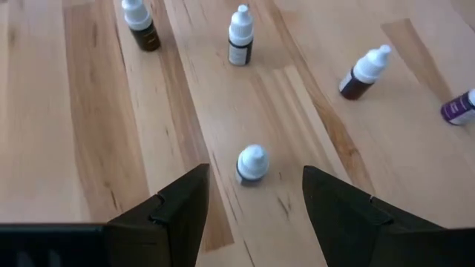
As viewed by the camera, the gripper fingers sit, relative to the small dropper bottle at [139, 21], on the right.
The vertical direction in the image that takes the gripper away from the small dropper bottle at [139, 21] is down.
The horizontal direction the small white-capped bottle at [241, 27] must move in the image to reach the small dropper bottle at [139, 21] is left.
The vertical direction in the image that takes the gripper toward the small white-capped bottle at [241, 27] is up.
